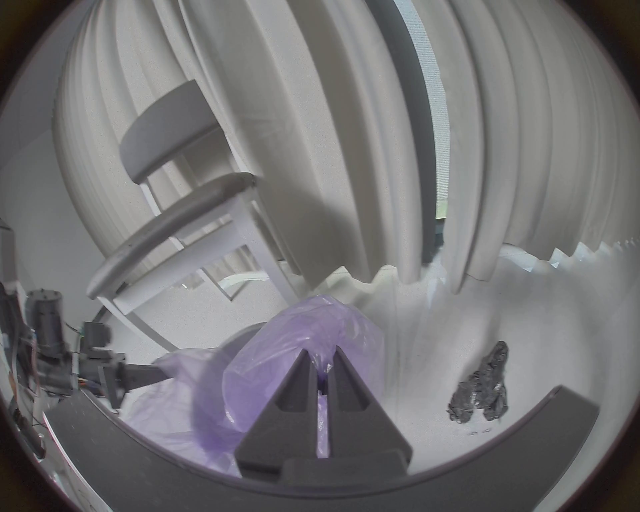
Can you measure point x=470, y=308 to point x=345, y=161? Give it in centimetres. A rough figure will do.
Around 49cm.

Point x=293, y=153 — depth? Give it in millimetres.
About 377mm from the camera.

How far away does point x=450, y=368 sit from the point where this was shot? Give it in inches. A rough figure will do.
11in, roughly.

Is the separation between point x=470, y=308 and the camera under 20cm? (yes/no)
no

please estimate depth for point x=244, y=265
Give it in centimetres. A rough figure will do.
About 75cm from the camera.

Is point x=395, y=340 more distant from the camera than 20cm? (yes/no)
yes

